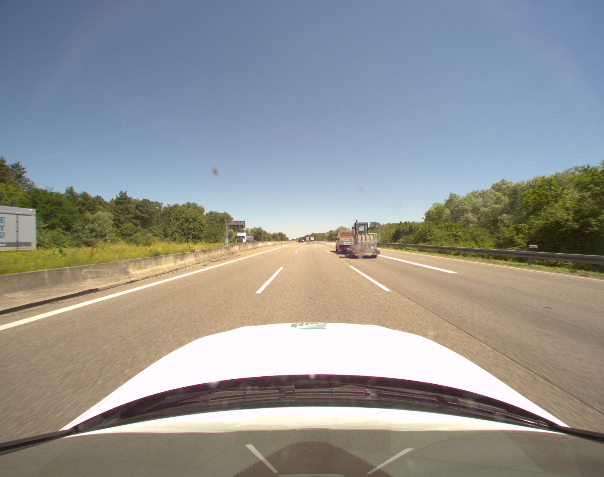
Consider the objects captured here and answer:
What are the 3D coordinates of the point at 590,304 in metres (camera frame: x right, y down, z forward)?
(6.23, 1.46, 4.95)

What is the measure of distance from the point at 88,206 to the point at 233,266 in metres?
66.2

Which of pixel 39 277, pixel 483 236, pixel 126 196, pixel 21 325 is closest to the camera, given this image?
pixel 21 325

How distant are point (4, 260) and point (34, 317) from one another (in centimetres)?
251

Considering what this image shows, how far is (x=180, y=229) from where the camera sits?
59953 mm

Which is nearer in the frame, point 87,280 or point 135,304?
point 135,304

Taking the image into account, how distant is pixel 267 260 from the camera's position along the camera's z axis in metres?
16.5

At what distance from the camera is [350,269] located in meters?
10.9

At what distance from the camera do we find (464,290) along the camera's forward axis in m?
6.31

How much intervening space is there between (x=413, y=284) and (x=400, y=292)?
1271 mm

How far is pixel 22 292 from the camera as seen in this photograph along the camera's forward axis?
17.7ft

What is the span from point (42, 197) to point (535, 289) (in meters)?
57.5

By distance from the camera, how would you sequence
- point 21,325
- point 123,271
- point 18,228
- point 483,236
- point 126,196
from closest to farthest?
point 21,325
point 123,271
point 18,228
point 483,236
point 126,196

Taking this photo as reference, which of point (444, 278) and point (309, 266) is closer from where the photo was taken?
point (444, 278)

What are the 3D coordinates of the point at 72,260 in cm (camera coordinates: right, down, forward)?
(-717, 71, 693)

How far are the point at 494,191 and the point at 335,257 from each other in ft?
151

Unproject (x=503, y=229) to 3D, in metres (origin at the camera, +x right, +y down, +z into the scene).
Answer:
(12.96, -0.50, 14.86)

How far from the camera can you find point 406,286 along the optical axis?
6.90 metres

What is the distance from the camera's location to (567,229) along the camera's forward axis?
12.3m

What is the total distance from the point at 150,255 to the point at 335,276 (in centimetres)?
836

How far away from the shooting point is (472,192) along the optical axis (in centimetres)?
5345

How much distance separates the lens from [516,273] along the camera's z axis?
9.11 m

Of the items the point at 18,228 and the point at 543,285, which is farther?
the point at 18,228
